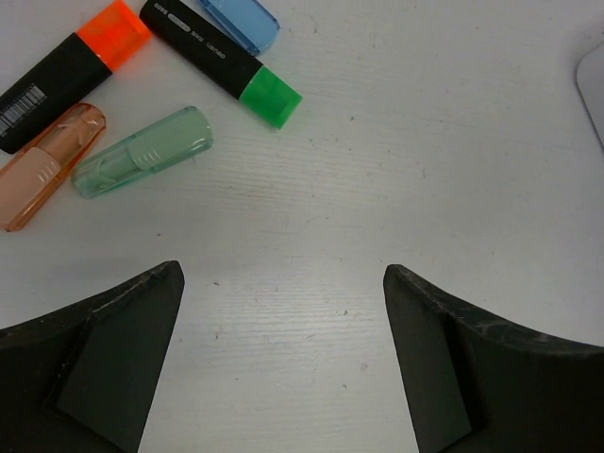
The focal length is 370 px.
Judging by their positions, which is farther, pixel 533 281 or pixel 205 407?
pixel 533 281

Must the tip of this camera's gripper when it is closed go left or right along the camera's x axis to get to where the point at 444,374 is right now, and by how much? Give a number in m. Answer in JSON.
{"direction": "right", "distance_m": 0.042}

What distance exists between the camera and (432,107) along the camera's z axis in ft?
0.898

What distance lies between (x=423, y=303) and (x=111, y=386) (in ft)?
0.284

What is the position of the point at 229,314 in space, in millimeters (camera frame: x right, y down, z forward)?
(-43, 56, 246)

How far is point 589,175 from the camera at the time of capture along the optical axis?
31.7cm

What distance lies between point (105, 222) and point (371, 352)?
0.203m

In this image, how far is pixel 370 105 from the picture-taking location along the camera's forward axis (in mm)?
261

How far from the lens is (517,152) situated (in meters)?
0.296

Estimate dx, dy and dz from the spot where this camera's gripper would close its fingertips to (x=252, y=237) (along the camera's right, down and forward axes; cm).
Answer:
(-2.3, -1.2, 9.7)

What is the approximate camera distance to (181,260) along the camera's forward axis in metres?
0.236

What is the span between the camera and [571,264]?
318 mm

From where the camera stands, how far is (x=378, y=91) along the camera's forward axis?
0.262m

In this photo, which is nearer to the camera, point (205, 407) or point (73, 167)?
point (73, 167)

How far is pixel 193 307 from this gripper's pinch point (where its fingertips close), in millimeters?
113

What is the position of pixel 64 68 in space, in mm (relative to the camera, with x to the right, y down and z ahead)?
(-125, -88, 199)

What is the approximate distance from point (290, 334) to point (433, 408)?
0.167 m

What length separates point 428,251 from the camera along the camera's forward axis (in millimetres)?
281

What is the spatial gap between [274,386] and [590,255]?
29.6 cm

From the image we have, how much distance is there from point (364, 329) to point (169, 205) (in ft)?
0.532

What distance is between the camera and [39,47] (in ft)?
0.681

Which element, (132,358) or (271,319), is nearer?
(132,358)

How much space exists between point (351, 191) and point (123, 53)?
164 mm

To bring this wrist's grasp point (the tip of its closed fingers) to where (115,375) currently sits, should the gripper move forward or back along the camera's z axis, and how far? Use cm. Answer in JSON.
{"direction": "back", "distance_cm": 5.2}

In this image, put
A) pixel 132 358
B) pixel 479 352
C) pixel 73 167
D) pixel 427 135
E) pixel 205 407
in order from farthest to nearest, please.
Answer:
pixel 427 135, pixel 205 407, pixel 73 167, pixel 132 358, pixel 479 352

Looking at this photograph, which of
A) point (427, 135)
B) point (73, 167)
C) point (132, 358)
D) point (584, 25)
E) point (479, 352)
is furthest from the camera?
point (584, 25)

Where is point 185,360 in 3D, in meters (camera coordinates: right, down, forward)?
(-0.071, 0.085, 0.240)
